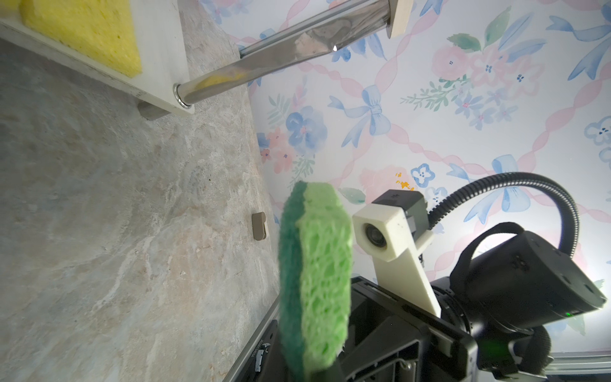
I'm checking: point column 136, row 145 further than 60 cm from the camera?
No.
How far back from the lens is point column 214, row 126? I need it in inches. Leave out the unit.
18.1
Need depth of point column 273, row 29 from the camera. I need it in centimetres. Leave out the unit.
66.1
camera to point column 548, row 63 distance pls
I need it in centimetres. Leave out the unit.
53.3
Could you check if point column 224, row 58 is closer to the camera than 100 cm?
Yes.
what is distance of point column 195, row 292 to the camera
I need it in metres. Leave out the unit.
0.330
